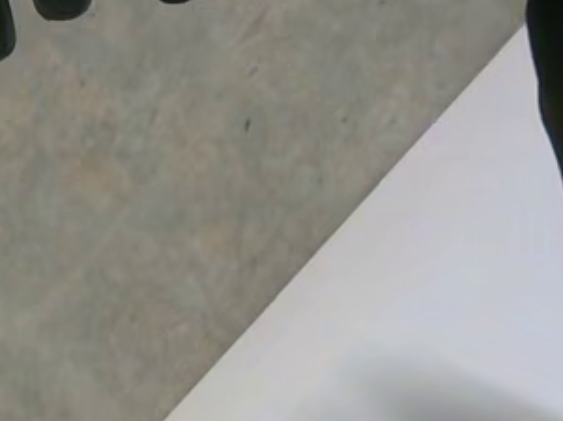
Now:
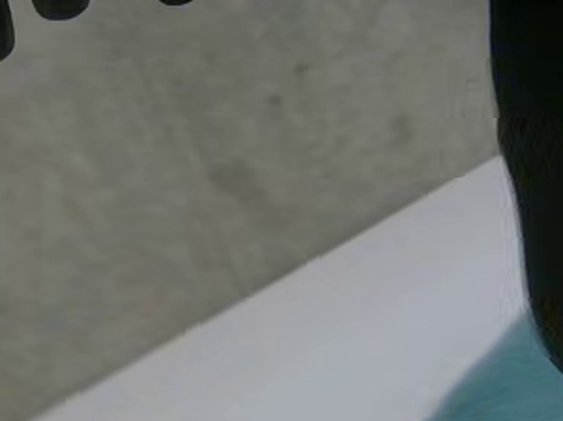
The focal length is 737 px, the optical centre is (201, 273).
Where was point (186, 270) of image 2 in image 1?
[445, 7]
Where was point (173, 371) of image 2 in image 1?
[483, 116]
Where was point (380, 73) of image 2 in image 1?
out of view
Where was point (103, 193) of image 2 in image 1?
out of view
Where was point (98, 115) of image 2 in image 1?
out of view
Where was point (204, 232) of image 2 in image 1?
out of view
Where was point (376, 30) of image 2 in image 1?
out of view
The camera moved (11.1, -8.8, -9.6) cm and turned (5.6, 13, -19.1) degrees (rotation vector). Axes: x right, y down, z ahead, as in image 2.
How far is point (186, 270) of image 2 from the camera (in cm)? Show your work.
Match in image 1: (445, 7)
Lens distortion: small
With the camera's turn undone = (445, 7) rotated by (-5.6, -13, 19.1) degrees = (324, 157)
Shift in x = 324 - 186 = 138 px
Pixels from centre = 324 - 201 = 123 px
Depth = (focal length * move right - pixels from centre * move ahead) / shift = (737 * 11.1 - 123 * (-9.6)) / 138 = (8180.7 - (-1180.8)) / 138 = 9361.5 / 138 = 67.8 cm
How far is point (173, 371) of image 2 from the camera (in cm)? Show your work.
Match in image 1: (483, 116)
Lens distortion: small
With the camera's turn undone = (483, 116) rotated by (-5.6, -13, 19.1) degrees = (326, 263)
Shift in x = 326 - 173 = 153 px
Pixels from centre = 326 - 201 = 125 px
Depth = (focal length * move right - pixels from centre * move ahead) / shift = (737 * 11.1 - 125 * (-9.6)) / 153 = (8180.7 - (-1200)) / 153 = 9380.7 / 153 = 61.3 cm
